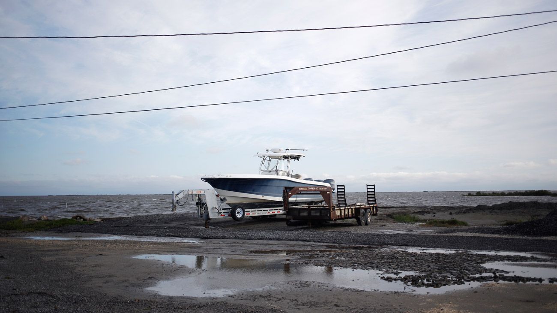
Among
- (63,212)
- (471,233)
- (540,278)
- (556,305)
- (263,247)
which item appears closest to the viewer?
(556,305)

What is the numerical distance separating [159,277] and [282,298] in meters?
2.83

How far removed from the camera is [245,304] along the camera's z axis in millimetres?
5906

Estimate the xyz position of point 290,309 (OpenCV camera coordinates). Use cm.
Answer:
(16, 209, 562)

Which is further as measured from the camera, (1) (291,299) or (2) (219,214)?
(2) (219,214)

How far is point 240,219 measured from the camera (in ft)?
68.2

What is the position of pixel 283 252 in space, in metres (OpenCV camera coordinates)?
(0.13, 2.62, 11.17)

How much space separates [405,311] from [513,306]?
155 centimetres

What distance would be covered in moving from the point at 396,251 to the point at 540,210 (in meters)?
17.9

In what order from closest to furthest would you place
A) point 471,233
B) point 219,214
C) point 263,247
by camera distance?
point 263,247
point 471,233
point 219,214

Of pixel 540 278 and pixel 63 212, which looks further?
pixel 63 212

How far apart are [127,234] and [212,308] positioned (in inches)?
524

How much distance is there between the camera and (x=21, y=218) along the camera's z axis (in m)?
24.3

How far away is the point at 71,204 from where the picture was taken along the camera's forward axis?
6097cm

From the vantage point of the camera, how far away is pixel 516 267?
8414mm

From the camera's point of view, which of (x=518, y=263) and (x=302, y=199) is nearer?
(x=518, y=263)

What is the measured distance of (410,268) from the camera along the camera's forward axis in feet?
27.4

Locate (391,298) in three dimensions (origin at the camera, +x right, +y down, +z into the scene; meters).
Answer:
(1.68, 2.11, 6.11)

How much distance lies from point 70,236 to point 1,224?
6.62m

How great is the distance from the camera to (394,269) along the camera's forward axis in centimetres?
835

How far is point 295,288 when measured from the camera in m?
6.84

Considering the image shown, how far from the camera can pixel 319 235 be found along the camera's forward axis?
49.8ft

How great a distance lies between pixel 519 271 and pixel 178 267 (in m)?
6.95
